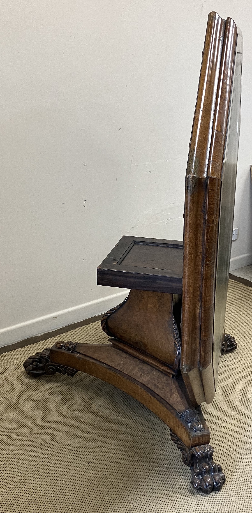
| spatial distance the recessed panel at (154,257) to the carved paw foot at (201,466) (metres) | 0.6 |
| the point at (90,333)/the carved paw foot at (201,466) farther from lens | point at (90,333) |
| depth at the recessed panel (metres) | 1.9 |
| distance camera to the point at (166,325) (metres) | 1.7 |
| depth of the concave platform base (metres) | 1.7 |
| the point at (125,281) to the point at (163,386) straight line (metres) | 0.3 |
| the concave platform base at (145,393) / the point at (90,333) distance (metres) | 0.7 |
